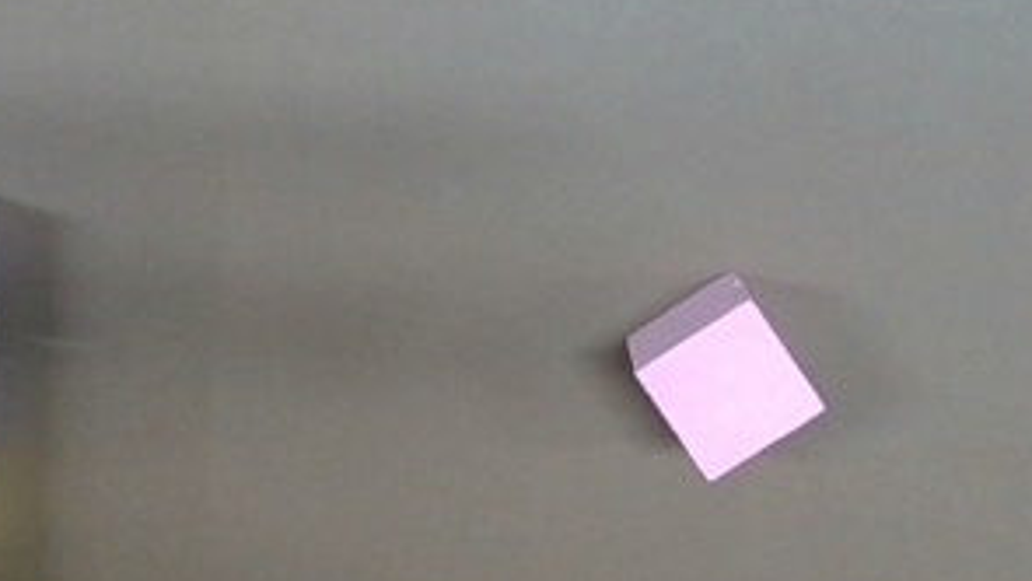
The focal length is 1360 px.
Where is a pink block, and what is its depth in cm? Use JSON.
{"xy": [715, 369], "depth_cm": 57.8}
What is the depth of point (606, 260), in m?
0.64
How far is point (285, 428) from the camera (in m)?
0.65
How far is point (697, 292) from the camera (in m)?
0.63
